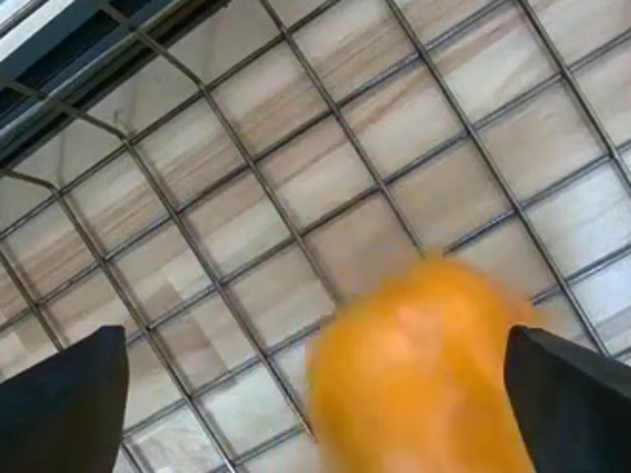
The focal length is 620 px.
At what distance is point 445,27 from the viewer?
17.2cm

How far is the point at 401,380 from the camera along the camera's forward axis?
0.127 meters

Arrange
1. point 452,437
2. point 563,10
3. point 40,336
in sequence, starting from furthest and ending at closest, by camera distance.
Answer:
point 40,336 → point 563,10 → point 452,437

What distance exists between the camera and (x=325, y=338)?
13.6cm

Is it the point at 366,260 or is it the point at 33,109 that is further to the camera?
the point at 366,260

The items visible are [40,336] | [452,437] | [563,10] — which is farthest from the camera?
[40,336]

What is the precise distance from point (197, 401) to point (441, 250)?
0.088 metres

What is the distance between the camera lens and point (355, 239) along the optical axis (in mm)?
181

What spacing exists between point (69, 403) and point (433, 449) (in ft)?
0.252

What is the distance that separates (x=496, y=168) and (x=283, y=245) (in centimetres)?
6.4

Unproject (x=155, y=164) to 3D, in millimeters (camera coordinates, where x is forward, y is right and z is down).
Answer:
(183, -48, -22)

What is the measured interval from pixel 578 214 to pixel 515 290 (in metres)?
0.027

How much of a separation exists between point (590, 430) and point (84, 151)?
154 millimetres

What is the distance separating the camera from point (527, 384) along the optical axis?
0.102 m

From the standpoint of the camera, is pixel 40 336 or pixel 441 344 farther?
pixel 40 336

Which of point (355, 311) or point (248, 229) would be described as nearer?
point (355, 311)

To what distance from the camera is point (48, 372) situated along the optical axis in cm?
8.2

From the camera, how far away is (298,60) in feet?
0.575

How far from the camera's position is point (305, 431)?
0.624 ft

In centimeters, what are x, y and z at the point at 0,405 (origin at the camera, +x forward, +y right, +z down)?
(7.1, -3.8, 2.0)

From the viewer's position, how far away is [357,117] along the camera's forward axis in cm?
17.7

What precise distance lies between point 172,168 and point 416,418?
0.335ft

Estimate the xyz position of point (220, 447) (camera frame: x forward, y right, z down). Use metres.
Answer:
(0.193, -0.030, 0.067)
